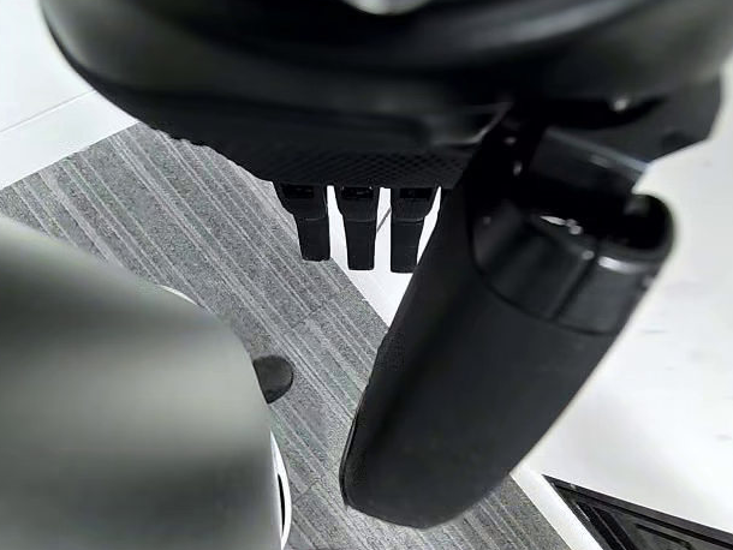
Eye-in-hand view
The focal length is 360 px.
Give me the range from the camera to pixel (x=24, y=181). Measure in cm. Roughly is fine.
58
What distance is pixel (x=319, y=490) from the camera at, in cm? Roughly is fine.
54
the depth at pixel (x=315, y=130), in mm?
55
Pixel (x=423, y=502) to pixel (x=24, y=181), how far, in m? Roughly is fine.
0.77
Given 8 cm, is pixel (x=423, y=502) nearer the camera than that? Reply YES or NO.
YES
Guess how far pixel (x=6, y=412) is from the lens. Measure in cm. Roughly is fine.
10
